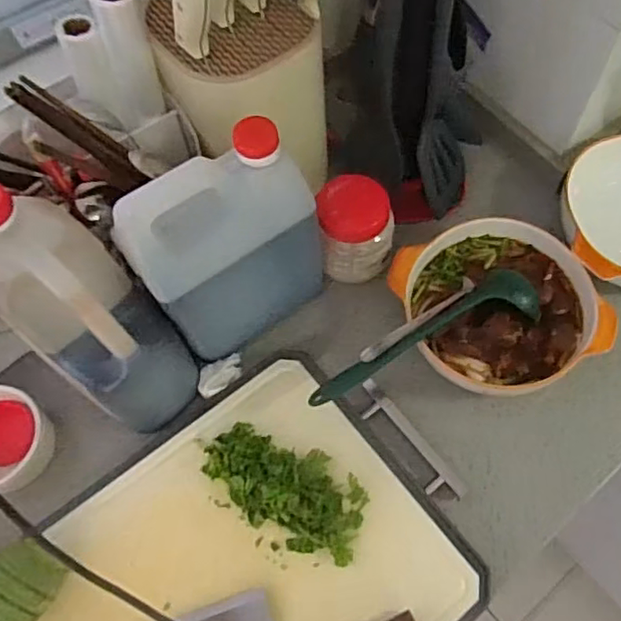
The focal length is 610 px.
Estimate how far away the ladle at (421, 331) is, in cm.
61.2
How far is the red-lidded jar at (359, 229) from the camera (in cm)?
63.8
